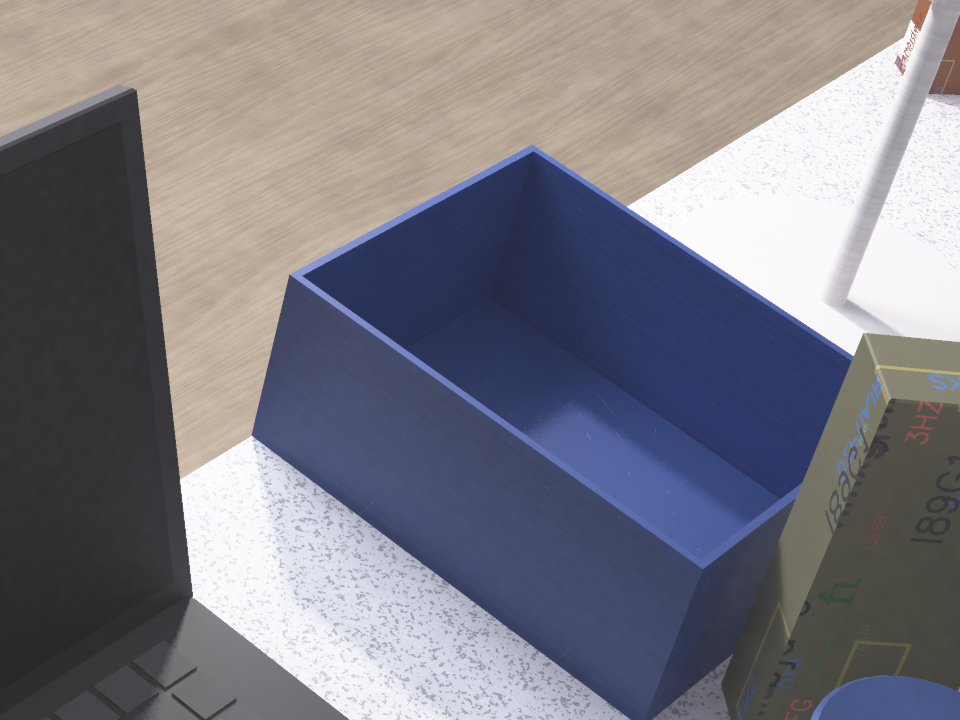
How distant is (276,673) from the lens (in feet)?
3.195

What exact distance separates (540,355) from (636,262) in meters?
0.065

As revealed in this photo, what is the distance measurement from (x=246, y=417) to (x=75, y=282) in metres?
1.295

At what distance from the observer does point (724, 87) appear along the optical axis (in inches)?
108.28

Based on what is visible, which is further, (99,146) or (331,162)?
(331,162)

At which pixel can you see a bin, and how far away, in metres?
[584,383], 1.155 metres

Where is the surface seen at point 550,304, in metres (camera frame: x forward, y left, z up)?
(1.165, -0.030, 0.023)

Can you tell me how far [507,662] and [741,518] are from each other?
13.9 cm

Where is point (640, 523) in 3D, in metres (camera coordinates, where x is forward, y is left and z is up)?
(0.973, -0.056, -0.057)

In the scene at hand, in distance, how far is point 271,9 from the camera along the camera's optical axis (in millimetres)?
2670

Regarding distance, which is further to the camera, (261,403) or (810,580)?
(261,403)

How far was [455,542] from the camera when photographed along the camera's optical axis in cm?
103.6

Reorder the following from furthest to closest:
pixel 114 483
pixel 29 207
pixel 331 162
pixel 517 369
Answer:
pixel 331 162 → pixel 517 369 → pixel 114 483 → pixel 29 207

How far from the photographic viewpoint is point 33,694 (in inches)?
37.01

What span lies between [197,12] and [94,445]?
1.745 metres

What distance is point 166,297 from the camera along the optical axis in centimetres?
229.3

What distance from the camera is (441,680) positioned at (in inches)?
39.64

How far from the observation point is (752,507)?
44.02 inches
